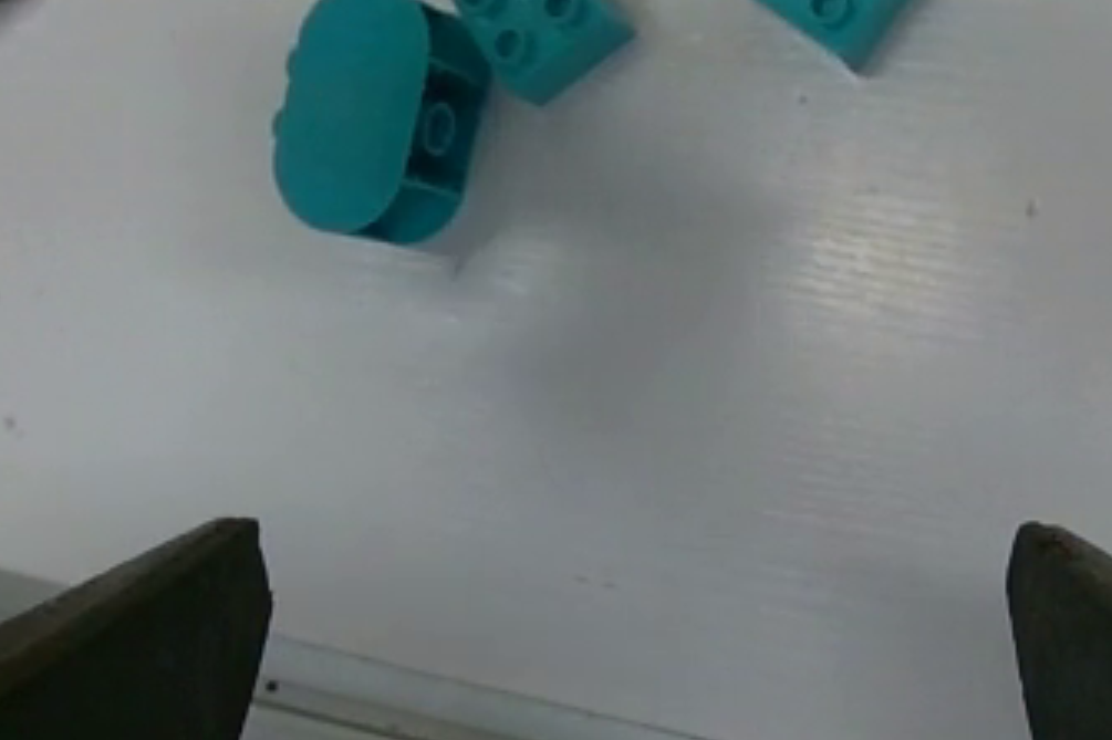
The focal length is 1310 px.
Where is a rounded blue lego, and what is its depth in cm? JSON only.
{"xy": [376, 121], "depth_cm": 31.4}
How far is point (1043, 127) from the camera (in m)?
0.291
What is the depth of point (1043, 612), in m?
0.136
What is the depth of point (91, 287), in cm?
38.3
